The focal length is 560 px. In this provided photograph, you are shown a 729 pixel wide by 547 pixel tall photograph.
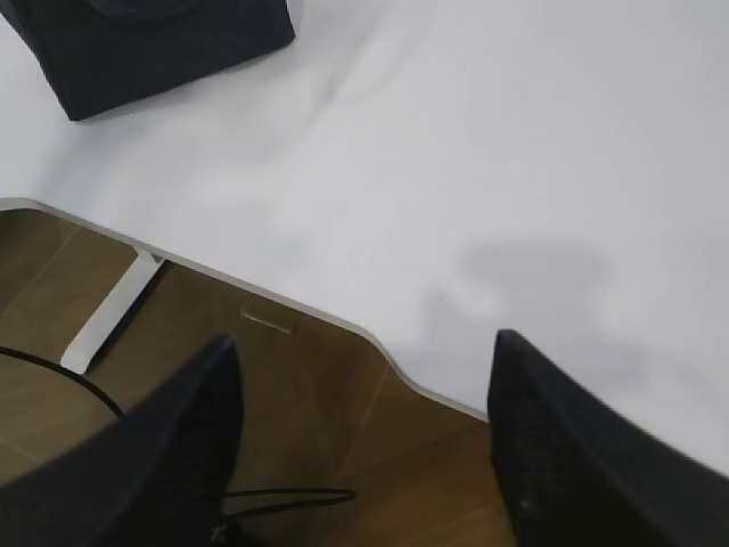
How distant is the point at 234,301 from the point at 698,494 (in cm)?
119.0

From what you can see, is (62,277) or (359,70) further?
(62,277)

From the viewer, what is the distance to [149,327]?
46.46 inches

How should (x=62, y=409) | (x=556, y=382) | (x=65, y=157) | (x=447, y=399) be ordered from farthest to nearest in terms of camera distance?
(x=62, y=409) → (x=65, y=157) → (x=447, y=399) → (x=556, y=382)

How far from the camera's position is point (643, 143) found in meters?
0.488

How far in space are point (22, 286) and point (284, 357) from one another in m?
0.618

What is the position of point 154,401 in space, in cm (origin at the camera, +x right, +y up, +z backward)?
(-3.4, -2.4, -9.0)

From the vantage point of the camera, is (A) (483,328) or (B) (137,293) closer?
(A) (483,328)

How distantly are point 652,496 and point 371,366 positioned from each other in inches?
42.43

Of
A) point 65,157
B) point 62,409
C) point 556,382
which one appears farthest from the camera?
point 62,409

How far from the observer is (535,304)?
412 millimetres

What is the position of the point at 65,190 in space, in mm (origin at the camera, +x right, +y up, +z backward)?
(-256, 52, -479)

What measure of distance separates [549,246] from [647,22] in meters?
0.297

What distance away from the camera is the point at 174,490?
3.29 inches

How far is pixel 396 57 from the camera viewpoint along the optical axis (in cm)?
55.2

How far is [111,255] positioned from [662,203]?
45.58 inches

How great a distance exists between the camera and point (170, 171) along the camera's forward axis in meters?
0.487

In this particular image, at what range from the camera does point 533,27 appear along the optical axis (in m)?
0.568

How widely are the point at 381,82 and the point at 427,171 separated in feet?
0.378

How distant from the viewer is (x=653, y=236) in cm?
44.0

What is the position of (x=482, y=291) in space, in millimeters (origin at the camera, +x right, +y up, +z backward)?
(87, -29, -419)

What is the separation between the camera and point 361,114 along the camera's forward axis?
0.515m

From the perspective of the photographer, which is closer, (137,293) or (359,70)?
(359,70)
